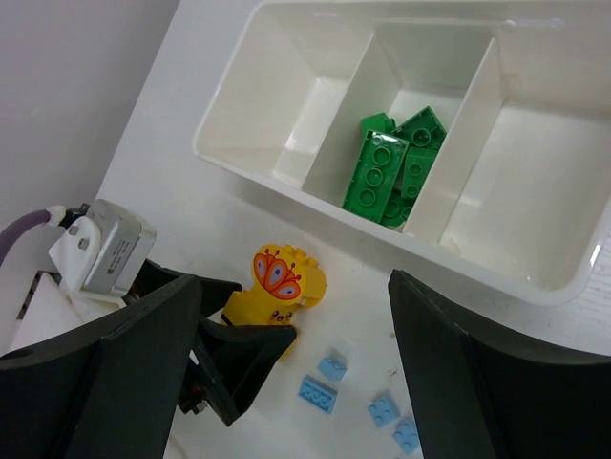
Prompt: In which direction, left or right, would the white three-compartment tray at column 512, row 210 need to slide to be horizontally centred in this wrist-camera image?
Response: left

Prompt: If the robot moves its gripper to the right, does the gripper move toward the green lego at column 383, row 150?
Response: yes

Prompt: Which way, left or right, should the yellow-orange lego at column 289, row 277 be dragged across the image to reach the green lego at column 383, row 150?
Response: right

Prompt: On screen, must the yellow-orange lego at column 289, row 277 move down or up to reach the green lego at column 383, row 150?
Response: up

